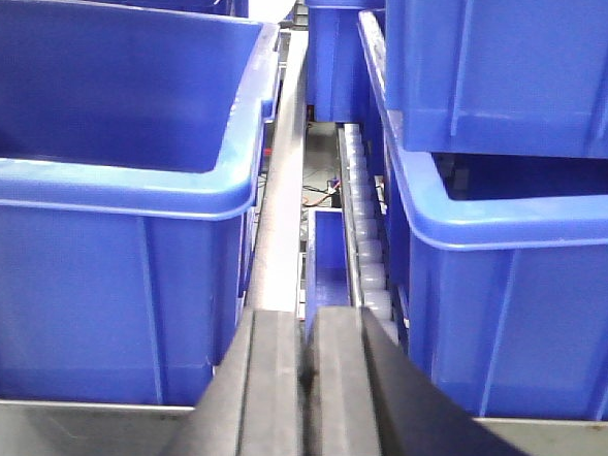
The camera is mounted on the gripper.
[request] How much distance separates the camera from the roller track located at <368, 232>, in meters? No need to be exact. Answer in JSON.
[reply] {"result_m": 0.56}
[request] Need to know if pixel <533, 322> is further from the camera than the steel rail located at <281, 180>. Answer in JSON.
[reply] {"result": false}
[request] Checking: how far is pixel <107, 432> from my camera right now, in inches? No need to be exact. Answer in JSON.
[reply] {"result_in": 13}
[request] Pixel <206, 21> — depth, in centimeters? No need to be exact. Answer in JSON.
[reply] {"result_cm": 49}
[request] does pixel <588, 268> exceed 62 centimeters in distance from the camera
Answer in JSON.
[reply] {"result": false}
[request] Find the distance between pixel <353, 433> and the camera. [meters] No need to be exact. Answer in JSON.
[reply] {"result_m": 0.08}
